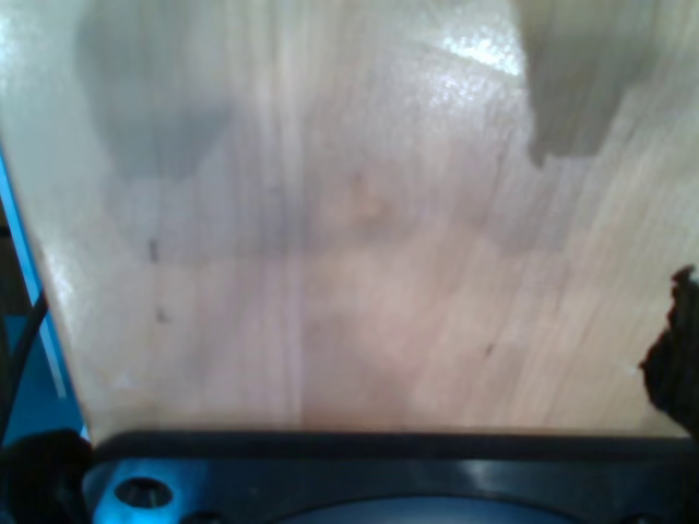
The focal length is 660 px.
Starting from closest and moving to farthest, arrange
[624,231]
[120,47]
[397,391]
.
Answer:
[120,47], [624,231], [397,391]

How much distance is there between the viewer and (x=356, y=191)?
4.02 inches

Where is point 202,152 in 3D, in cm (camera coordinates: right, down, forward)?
(-2.1, -1.7, 9.7)

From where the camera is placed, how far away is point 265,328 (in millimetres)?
120

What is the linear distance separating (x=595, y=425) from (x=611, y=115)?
7.2 cm

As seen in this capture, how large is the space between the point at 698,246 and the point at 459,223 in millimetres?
41

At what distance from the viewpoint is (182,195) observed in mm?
102

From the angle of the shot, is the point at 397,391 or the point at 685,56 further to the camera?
the point at 397,391

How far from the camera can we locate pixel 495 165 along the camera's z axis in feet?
0.33

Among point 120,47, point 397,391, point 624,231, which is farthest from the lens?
point 397,391

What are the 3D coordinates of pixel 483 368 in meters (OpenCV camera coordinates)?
(0.026, 0.020, 0.128)

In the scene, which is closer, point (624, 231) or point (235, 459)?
point (624, 231)

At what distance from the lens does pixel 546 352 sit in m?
0.13

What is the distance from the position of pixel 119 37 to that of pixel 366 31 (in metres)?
0.03

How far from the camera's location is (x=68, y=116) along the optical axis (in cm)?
9.3

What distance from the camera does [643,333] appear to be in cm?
12.4

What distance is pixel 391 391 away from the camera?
132mm

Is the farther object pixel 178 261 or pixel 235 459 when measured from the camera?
pixel 235 459

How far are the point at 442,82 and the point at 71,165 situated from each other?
0.06 m

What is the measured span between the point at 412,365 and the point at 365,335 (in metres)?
0.01

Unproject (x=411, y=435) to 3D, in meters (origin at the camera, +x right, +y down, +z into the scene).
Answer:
(0.013, 0.035, 0.140)

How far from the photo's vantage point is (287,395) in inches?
5.19

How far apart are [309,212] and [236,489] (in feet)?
0.23
